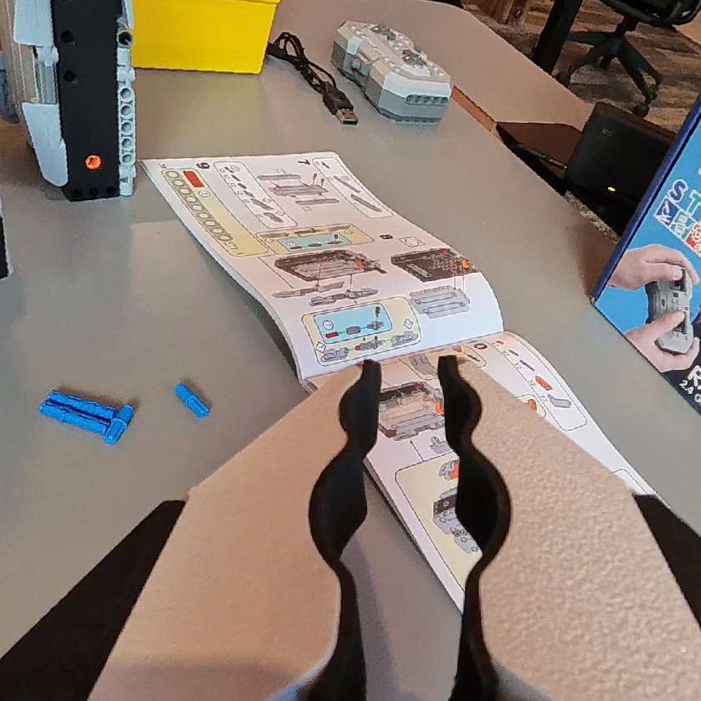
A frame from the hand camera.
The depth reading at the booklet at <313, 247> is 0.36 meters.
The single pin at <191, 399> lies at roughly 0.27 meters from the camera.
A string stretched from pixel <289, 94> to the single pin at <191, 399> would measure 0.32 meters.
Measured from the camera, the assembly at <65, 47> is 0.31 meters away.
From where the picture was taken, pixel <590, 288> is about 0.42 meters away.
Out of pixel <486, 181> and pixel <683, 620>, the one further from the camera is pixel <486, 181>.
